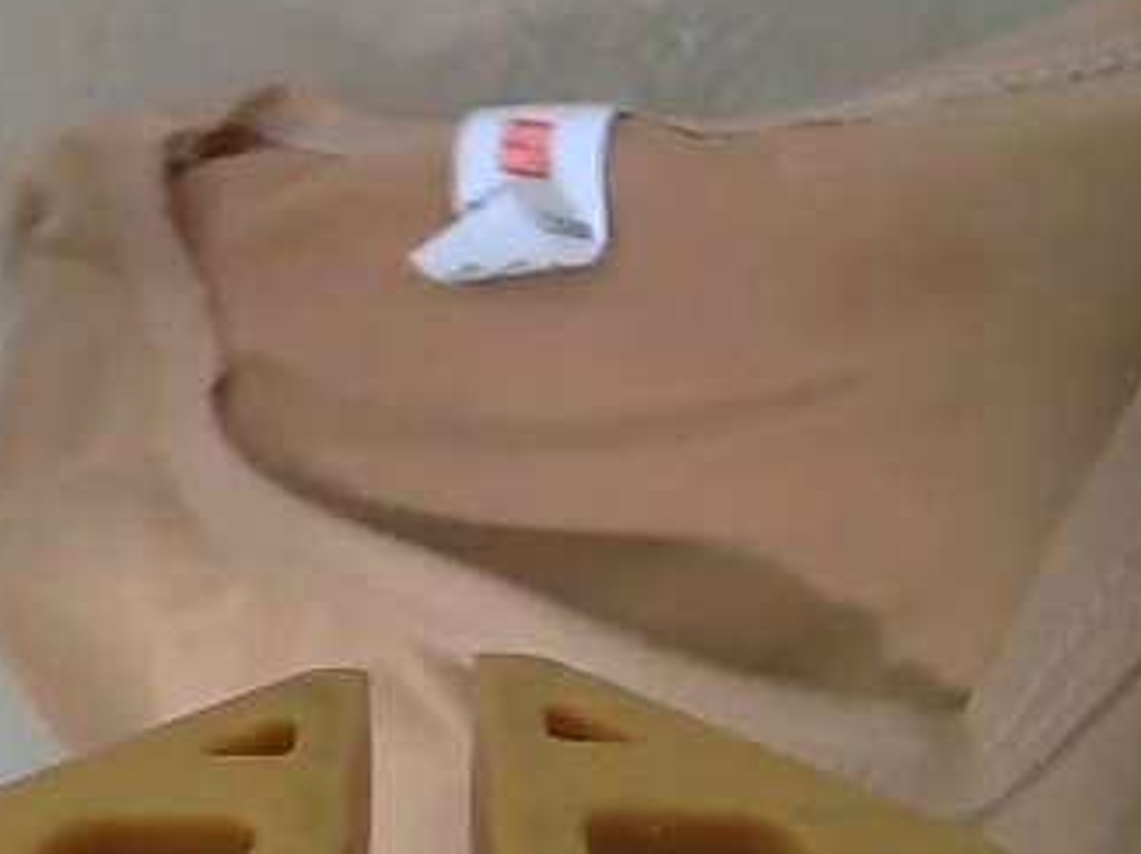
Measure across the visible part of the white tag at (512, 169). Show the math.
Real span ≈ 2.2 cm
Opposite edges: (512, 106), (512, 274)
Span in pixels = 274 − 106 = 168 px
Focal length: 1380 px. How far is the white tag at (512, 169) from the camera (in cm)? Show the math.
Distance = focal length × real span ÷ span in pixels = 1380 × 2.2 ÷ 168 = 18.1 cm
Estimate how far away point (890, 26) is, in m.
0.192
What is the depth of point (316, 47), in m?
0.270
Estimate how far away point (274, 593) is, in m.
0.202
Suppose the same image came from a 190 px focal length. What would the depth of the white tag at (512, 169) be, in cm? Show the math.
Distance = focal length × real span ÷ span in pixels = 190 × 2.2 ÷ 168 = 2.5 cm
